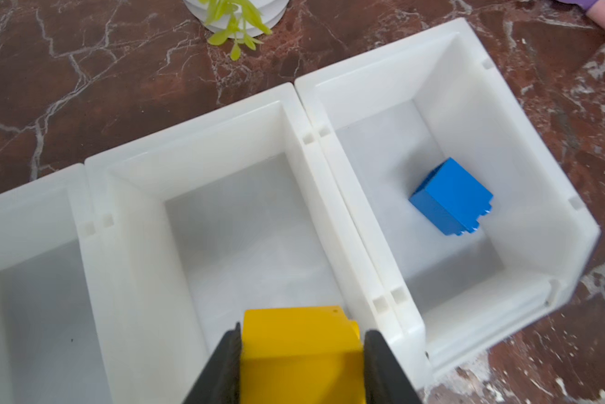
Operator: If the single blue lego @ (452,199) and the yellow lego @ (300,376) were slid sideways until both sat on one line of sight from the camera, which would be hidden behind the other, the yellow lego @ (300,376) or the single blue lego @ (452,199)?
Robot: the single blue lego
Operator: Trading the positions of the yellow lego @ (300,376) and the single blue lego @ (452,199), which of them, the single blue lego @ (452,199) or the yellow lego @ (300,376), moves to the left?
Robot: the single blue lego
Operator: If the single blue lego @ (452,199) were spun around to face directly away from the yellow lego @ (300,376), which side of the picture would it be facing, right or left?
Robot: right
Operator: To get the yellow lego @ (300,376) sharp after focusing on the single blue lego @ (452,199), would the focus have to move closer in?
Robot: yes
